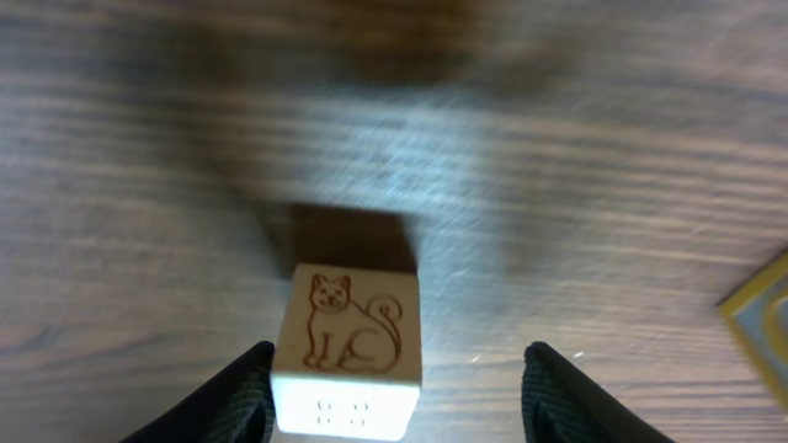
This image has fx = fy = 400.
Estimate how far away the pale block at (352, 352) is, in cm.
8.3
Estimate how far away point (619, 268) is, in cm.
9.8
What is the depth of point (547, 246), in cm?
9.4
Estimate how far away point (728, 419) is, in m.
0.156
